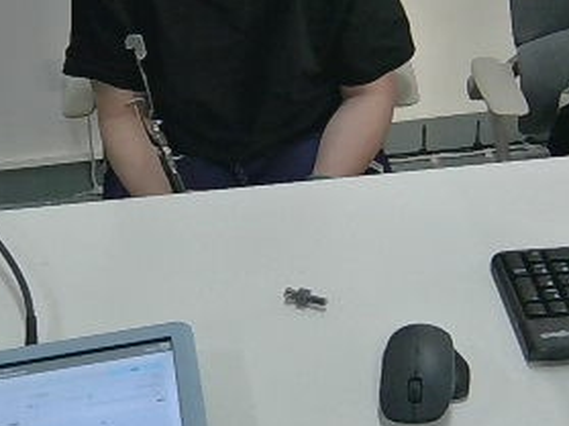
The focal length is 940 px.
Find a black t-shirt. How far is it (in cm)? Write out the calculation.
Position in the image: (257, 39)
Opposite edges: (72, 11), (408, 24)
Span in the image = √((408 - 72)² + (24 - 11)²) = 336 px
True span ≈ 48.9 cm
Depth = focal length × true span / span in the image = 940 × 48.9 / 336 = 136.8 cm
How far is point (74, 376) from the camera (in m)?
0.733
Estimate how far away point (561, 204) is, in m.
1.015
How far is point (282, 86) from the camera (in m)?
1.378
